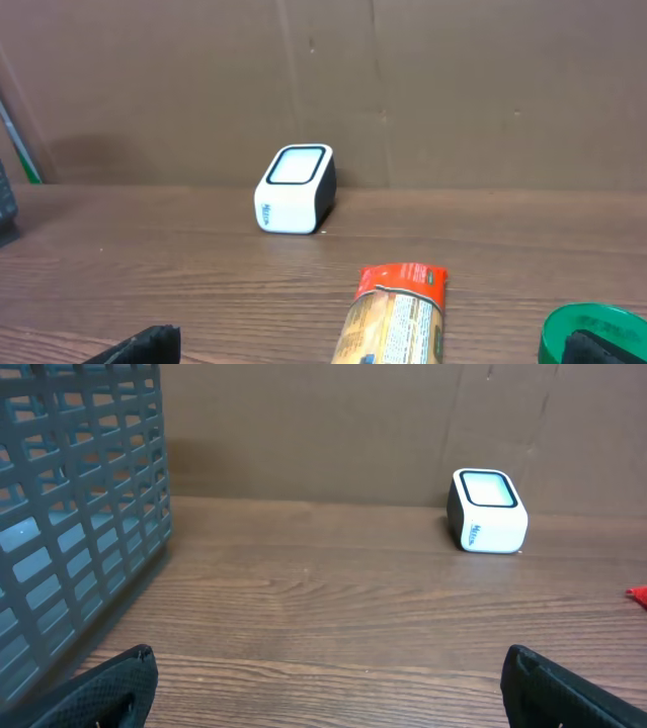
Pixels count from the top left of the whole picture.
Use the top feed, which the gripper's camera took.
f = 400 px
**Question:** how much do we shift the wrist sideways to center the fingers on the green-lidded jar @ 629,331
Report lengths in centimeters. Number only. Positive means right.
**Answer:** 14.4

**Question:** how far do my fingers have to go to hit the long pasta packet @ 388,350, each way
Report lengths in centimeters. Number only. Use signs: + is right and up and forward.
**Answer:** [1.1, -14.9, 14.8]

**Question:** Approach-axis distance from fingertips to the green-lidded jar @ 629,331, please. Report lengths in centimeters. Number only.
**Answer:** 10.3

